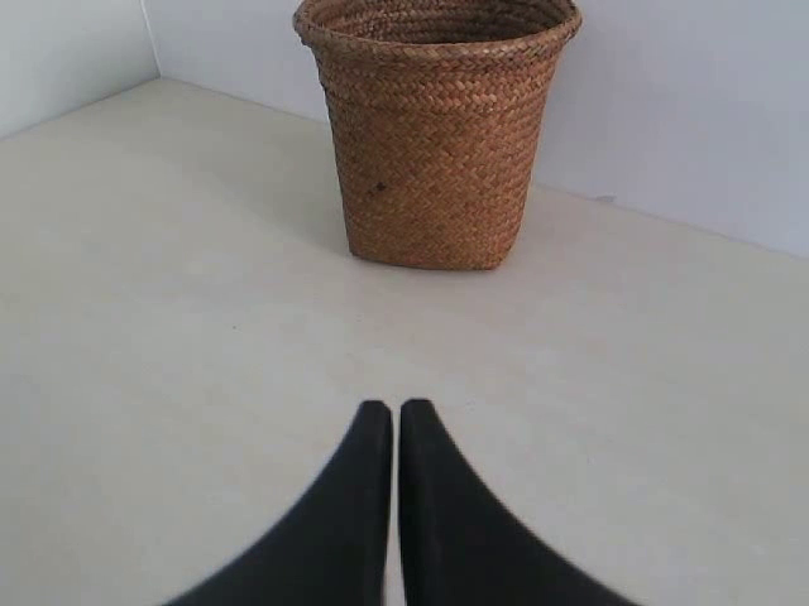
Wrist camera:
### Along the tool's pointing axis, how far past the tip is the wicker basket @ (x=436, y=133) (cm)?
44.1 cm.

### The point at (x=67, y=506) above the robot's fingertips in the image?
No.

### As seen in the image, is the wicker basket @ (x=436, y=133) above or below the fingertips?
Above.

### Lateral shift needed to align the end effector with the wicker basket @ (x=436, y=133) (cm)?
Right by 3.5 cm.

